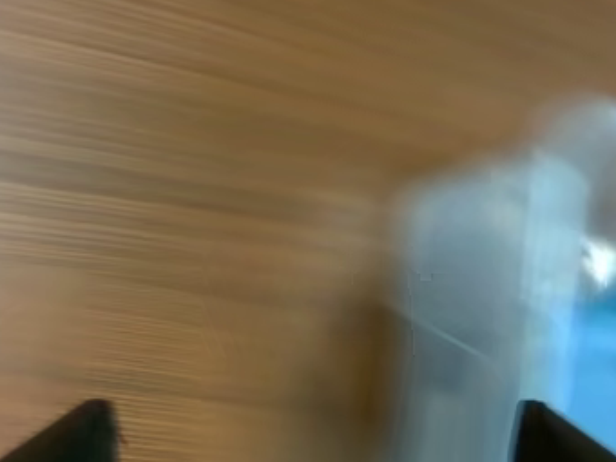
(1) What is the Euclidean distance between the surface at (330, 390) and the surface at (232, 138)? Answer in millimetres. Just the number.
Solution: 143
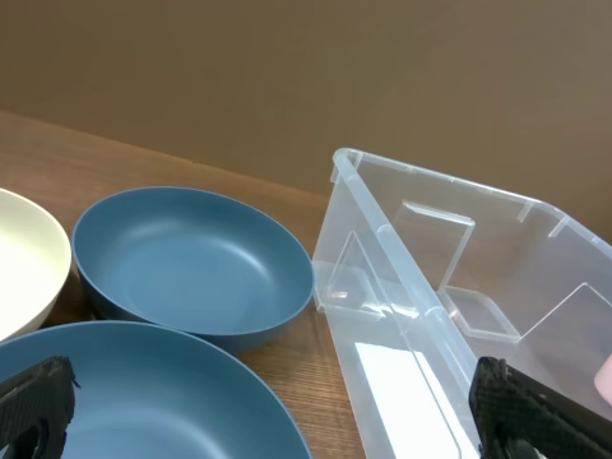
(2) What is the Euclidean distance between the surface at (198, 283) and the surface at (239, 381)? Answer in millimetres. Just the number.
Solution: 145
